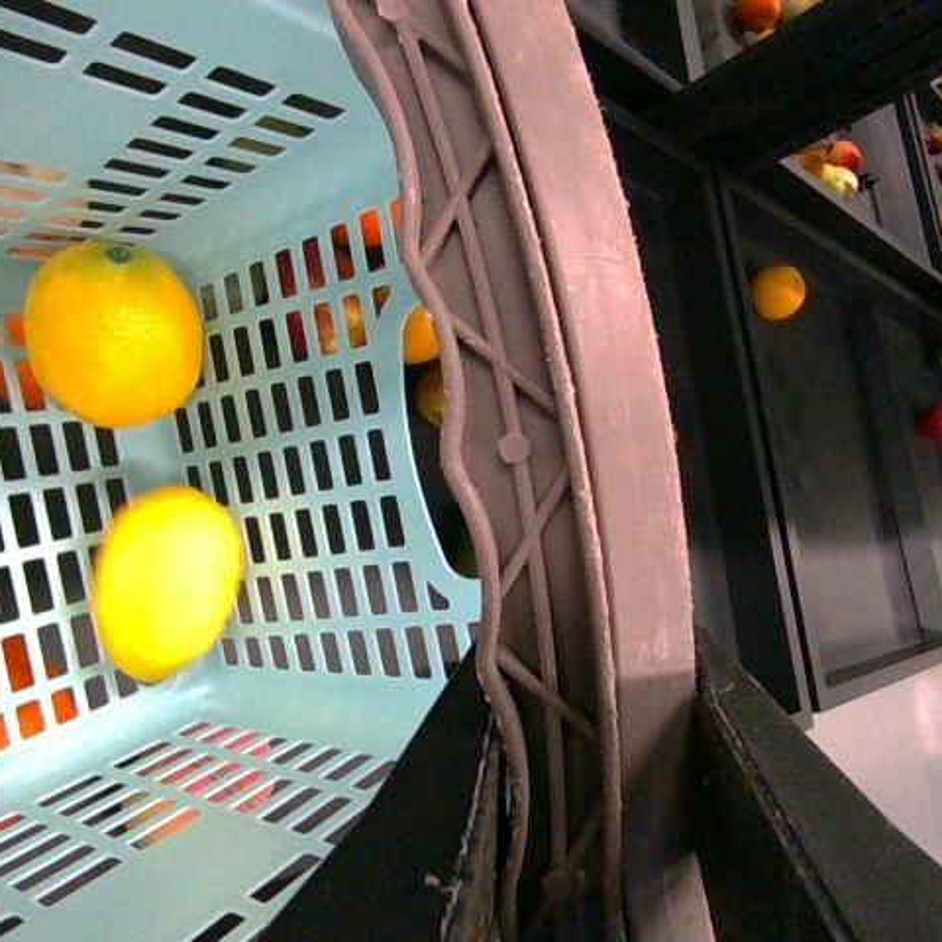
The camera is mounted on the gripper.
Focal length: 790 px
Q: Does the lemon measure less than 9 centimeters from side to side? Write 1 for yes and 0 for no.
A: 1
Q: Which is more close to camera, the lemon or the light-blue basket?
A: the light-blue basket
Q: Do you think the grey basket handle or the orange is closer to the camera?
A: the grey basket handle
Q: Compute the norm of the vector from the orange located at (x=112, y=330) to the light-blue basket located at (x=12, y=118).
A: 7.5 centimeters
